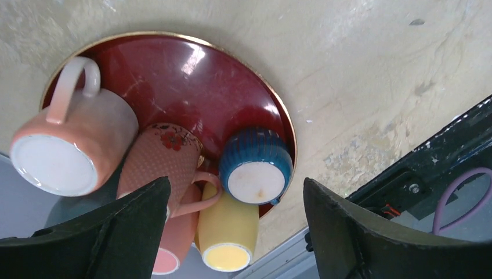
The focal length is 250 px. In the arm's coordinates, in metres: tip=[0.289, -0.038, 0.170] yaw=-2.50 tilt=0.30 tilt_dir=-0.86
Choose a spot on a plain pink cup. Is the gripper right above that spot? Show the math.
Plain pink cup: pixel (180, 228)
Spot straight below the gripper: (244, 92)
Gap right in the image: about -0.072 m
Gap up in the image: about -0.136 m
Image right, in the arm's axes = (cos(yaw), sin(yaw)) = (cos(-2.50), sin(-2.50)) = (-0.801, -0.598)
Image up, in the arm's axes = (-sin(yaw), cos(yaw)) = (0.598, -0.801)
Move = gap right * image right + gap up * image up = -0.072 * (-0.801, -0.598) + (-0.136) * (0.598, -0.801) = (-0.024, 0.152) m
Goal = tip + move = (0.289, -0.038) + (-0.024, 0.152) = (0.265, 0.114) m
Length of the move = sqrt((-0.024)^2 + 0.152^2) = 0.154 m
Lined up (within 0.02 m)? 0.154 >= 0.02, so no
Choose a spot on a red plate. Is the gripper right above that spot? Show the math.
Red plate: pixel (185, 84)
Spot straight below the gripper: (244, 92)
Gap right in the image: about -0.066 m
Gap up in the image: about 0.009 m
Image right, in the arm's axes = (cos(yaw), sin(yaw)) = (cos(-2.50), sin(-2.50)) = (-0.801, -0.598)
Image up, in the arm's axes = (-sin(yaw), cos(yaw)) = (0.598, -0.801)
Move = gap right * image right + gap up * image up = -0.066 * (-0.801, -0.598) + 0.009 * (0.598, -0.801) = (0.058, 0.032) m
Goal = tip + move = (0.289, -0.038) + (0.058, 0.032) = (0.347, -0.006) m
Length of the move = sqrt(0.058^2 + 0.032^2) = 0.066 m
Lined up (within 0.02 m)? 0.066 >= 0.02, so no
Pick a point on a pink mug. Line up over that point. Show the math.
Pink mug: pixel (71, 143)
Spot straight below the gripper: (244, 92)
Gap right in the image: about -0.145 m
Gap up in the image: about -0.013 m
Image right, in the arm's axes = (cos(yaw), sin(yaw)) = (cos(-2.50), sin(-2.50)) = (-0.801, -0.598)
Image up, in the arm's axes = (-sin(yaw), cos(yaw)) = (0.598, -0.801)
Move = gap right * image right + gap up * image up = -0.145 * (-0.801, -0.598) + (-0.013) * (0.598, -0.801) = (0.108, 0.097) m
Goal = tip + move = (0.289, -0.038) + (0.108, 0.097) = (0.397, 0.059) m
Length of the move = sqrt(0.108^2 + 0.097^2) = 0.145 m
Lined up already (within 0.02 m)? 0.145 >= 0.02, so no
